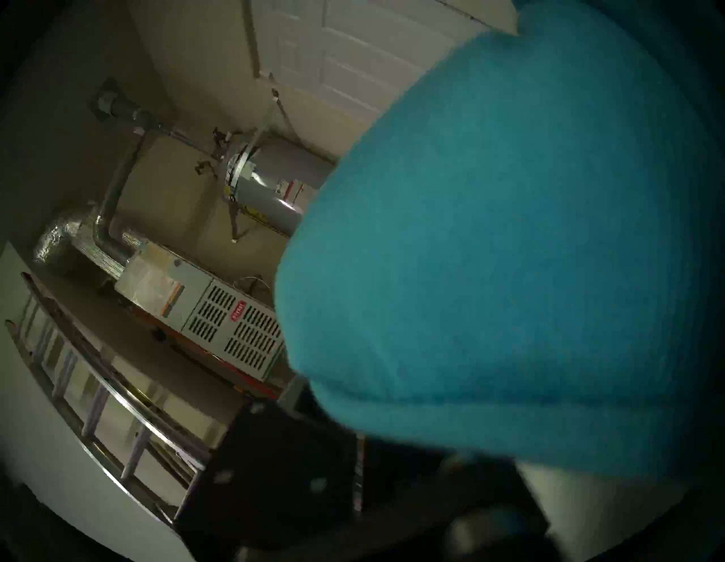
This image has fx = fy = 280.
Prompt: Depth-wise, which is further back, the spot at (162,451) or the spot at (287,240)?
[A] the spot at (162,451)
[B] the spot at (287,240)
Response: B

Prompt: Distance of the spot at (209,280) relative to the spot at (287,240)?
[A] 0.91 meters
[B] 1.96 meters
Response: A

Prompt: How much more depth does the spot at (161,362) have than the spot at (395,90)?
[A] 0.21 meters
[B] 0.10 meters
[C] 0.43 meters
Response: A

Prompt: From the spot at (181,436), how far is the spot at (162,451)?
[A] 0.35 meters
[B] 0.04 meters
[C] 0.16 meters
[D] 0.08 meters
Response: A

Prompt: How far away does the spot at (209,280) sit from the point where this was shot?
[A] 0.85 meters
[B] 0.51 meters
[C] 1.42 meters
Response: C

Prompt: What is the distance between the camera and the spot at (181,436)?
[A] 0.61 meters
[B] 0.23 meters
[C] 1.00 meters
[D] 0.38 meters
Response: C

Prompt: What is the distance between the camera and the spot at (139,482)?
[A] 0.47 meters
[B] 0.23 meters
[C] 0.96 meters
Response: C

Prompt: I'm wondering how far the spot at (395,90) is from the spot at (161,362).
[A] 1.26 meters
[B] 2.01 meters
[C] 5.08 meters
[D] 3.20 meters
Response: B

